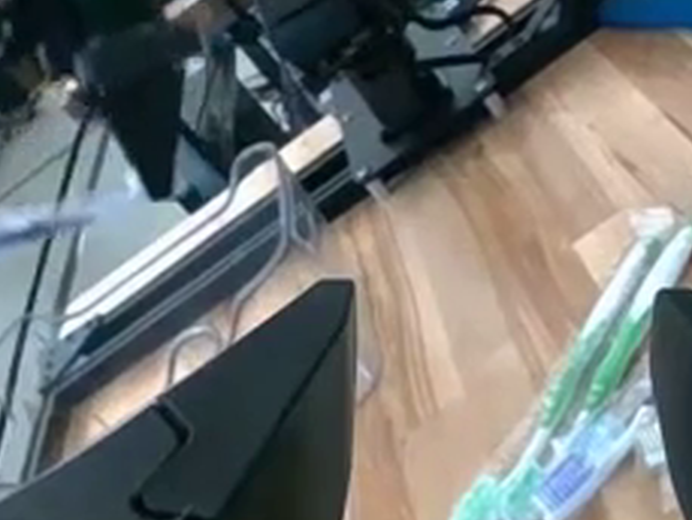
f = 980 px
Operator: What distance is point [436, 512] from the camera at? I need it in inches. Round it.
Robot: around 19 in
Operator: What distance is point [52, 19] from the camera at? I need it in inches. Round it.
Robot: around 19 in
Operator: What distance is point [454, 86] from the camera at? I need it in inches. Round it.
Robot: around 30 in
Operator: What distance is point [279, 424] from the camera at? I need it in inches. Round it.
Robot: around 3 in
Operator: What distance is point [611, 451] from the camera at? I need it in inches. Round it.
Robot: around 16 in
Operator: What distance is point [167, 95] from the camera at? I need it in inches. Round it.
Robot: around 20 in
